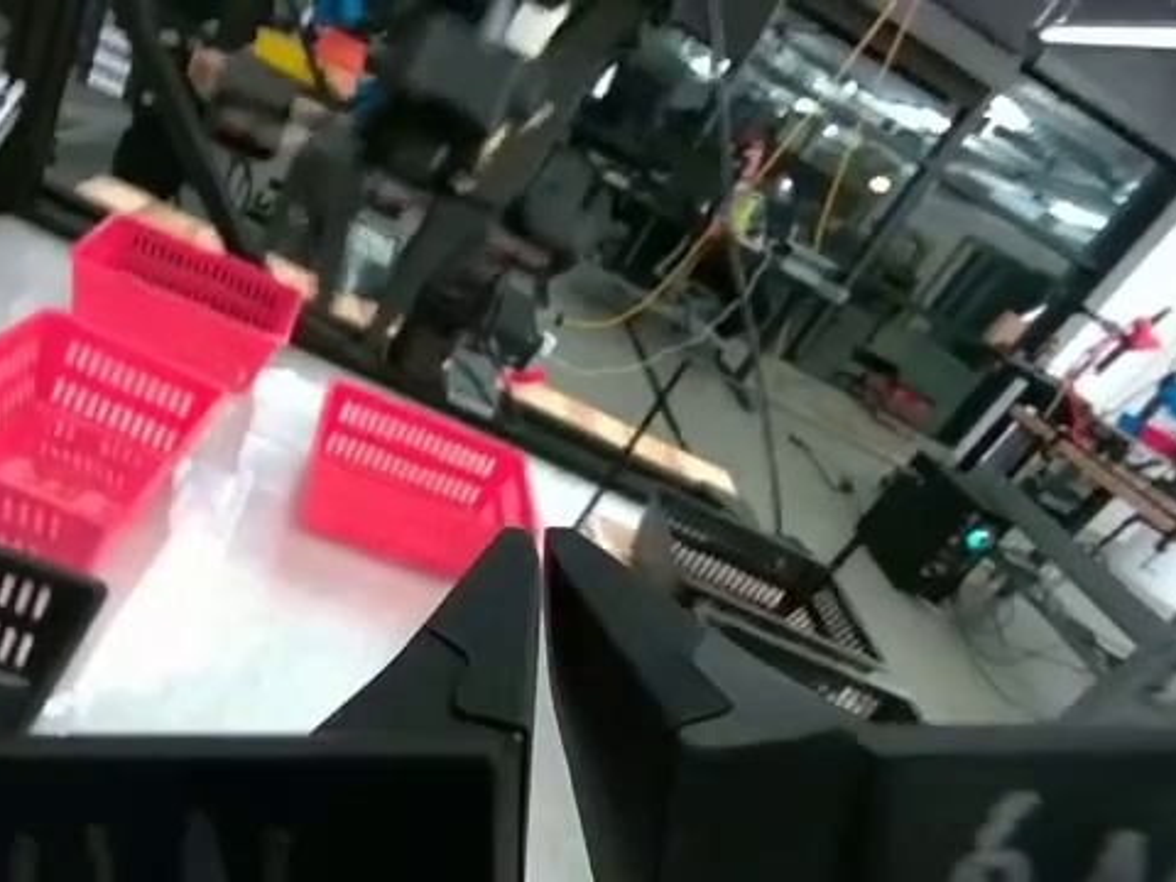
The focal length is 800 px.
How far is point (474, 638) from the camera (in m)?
0.073
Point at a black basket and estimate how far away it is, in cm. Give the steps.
Pixel: (770, 567)
Edge pixels: (637, 531), (850, 611)
Size in pixels = √((850 − 637)² + (611 − 531)²) = 228 px
Physical size ≈ 15.6 cm
Depth = focal length × physical size / size in pixels = 800 × 15.6 / 228 = 54.7 cm
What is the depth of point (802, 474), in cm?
367.1
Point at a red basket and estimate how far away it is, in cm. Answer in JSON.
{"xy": [35, 439], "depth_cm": 44.2}
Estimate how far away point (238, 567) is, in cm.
43.7
